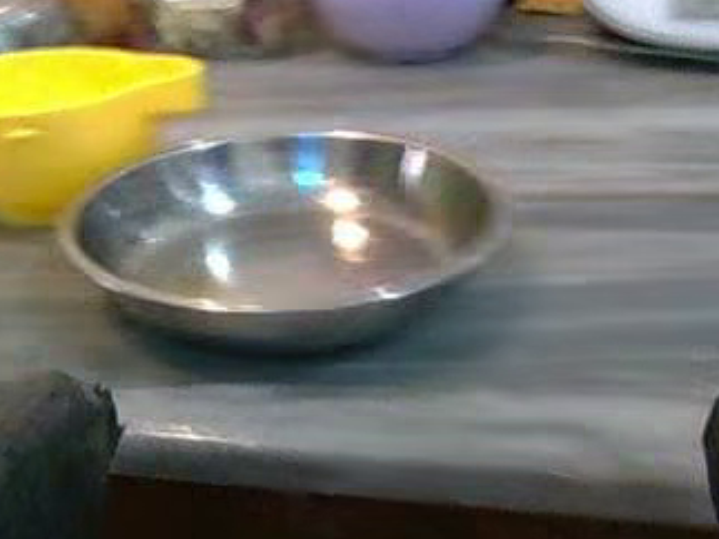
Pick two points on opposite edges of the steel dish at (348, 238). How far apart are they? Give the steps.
Real size ≈ 15.4 cm
Edge pixels: (71, 260), (506, 227)
Size in the image = √((506 − 71)² + (260 − 227)²) = 436 px
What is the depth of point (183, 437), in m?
0.28
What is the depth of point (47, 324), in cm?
33.5
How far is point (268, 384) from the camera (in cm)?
29.9
